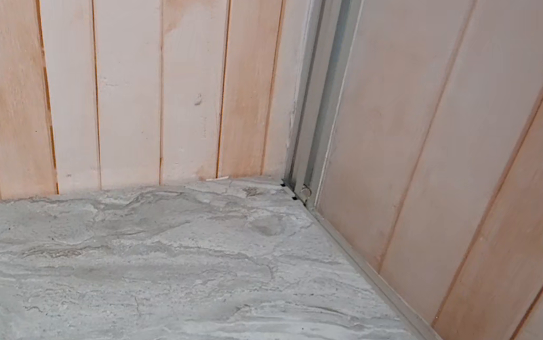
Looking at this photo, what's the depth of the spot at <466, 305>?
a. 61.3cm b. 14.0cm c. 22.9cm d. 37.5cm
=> d
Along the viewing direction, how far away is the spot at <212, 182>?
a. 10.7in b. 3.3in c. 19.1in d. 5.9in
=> c
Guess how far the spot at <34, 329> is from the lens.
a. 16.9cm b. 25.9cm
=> b
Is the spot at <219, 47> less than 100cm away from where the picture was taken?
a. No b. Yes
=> b
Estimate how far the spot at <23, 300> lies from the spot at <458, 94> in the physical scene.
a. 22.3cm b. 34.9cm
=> b
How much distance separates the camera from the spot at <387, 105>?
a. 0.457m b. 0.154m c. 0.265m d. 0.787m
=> a
